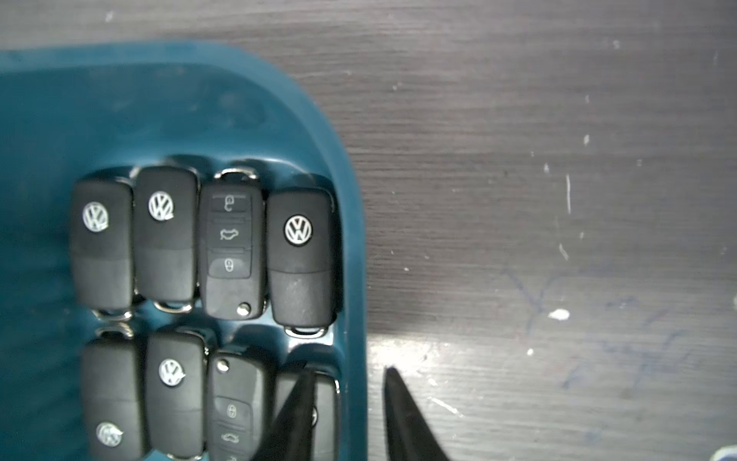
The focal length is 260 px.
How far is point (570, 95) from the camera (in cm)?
12.3
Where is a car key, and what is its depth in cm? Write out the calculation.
Position in the image: (165, 193)
Endpoints: (133, 238), (195, 239)
Apparent size = sqrt((195 - 133)^2 + (239 - 238)^2) = 62 px
True size: about 3.0 cm
Distance = focal length * true size / apparent size = 260 * 3.0 / 62 = 12.6 cm
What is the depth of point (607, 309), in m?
0.128
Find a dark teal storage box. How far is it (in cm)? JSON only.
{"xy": [129, 104], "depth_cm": 9.2}
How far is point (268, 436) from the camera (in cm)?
6.4
